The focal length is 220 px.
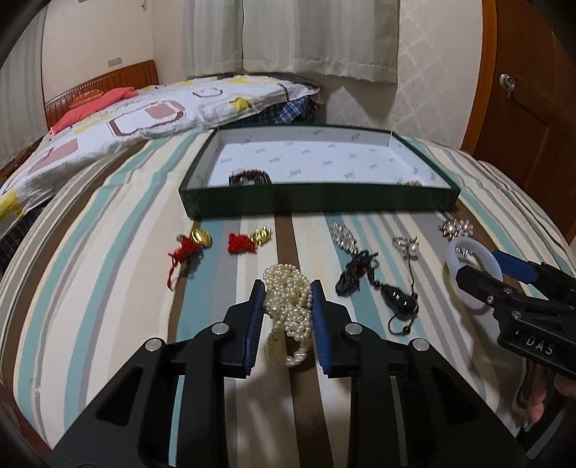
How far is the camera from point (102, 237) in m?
0.186

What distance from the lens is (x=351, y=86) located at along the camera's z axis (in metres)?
0.824

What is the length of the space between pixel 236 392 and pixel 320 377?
0.165 feet

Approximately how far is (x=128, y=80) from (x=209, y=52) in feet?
4.647

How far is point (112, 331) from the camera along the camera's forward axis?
0.380 ft

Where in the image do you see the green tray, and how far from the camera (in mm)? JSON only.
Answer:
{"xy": [316, 205], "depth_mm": 218}

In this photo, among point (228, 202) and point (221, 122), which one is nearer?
point (228, 202)

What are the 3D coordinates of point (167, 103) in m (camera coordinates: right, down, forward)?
(-0.429, -0.459, 0.606)

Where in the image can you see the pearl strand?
(288, 306)

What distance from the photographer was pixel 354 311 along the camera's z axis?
5.66 inches

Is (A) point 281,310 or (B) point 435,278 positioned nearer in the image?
(A) point 281,310

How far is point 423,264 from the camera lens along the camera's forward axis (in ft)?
0.573

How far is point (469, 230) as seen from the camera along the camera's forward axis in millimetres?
186

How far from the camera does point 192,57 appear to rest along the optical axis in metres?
1.117

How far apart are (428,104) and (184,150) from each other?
2.955 ft

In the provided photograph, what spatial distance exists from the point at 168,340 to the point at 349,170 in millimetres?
288

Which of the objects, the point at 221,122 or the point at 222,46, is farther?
the point at 222,46

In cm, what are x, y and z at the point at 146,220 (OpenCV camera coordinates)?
(-15.5, -1.3, 20.8)

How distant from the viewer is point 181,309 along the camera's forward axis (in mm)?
139
